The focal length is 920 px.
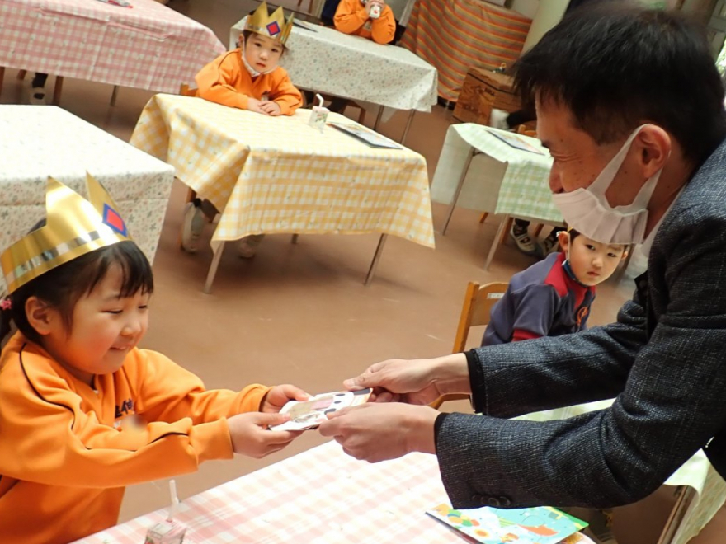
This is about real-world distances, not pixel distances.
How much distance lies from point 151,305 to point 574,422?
2.96 m

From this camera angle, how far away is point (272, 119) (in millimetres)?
4637

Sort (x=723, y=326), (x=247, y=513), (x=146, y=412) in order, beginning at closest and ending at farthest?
1. (x=723, y=326)
2. (x=247, y=513)
3. (x=146, y=412)

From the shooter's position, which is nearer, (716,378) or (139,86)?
(716,378)

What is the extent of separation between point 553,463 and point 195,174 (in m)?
3.05

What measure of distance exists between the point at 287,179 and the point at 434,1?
692 cm

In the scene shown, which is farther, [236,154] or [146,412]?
[236,154]

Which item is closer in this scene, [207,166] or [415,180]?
[207,166]

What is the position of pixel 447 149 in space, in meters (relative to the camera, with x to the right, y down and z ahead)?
(0.54, -0.78, 5.88)

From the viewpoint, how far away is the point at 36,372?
57.5 inches

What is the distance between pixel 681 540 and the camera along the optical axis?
2.75 metres

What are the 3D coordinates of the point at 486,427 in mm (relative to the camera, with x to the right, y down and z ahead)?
(180, 227, 1351)

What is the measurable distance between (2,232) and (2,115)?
0.62 metres

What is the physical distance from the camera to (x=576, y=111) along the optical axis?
1308mm

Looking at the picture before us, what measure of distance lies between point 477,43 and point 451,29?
359 millimetres

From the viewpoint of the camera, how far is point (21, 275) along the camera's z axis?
1.52m

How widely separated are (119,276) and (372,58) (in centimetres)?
561

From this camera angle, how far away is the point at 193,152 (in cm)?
414

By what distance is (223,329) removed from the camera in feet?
13.1

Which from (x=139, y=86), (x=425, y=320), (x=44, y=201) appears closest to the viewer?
(x=44, y=201)

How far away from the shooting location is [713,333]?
3.79ft

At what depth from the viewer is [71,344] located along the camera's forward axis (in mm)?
1546

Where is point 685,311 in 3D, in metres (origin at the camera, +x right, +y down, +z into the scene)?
(0.42, 0.05, 1.19)
